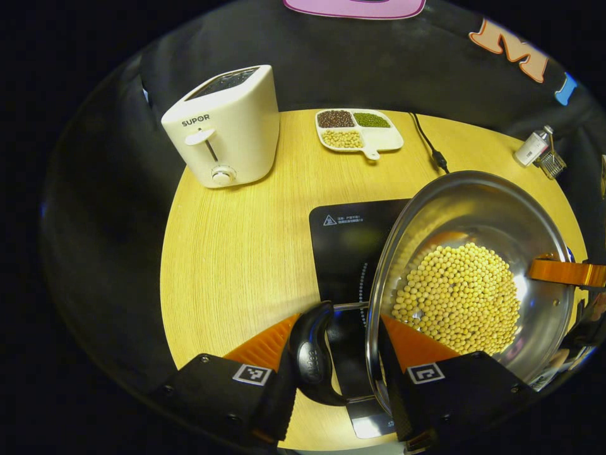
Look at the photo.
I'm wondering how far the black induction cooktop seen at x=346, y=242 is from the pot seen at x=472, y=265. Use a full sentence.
The straight-line distance between the pot seen at x=472, y=265 and the black induction cooktop seen at x=346, y=242 is 151 mm.

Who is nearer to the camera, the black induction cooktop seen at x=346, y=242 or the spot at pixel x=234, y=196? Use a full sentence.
Checking the black induction cooktop seen at x=346, y=242 against the spot at pixel x=234, y=196, the one with less depth is the black induction cooktop seen at x=346, y=242.

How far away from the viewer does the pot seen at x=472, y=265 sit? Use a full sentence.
The camera is separated from the pot seen at x=472, y=265 by 163 mm.

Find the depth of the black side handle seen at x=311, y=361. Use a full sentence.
The black side handle seen at x=311, y=361 lies at roughly 95 mm from the camera.

